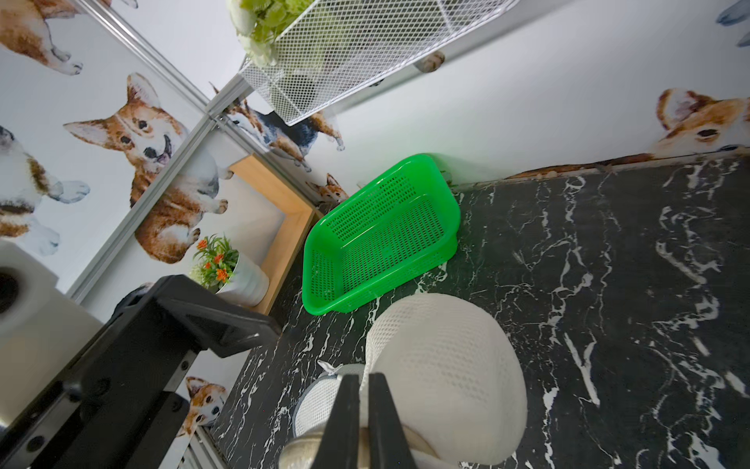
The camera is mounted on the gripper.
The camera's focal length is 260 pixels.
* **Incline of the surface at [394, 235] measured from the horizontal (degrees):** 2 deg
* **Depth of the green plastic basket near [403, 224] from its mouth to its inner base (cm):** 9.3 cm
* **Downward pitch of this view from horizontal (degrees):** 40 deg
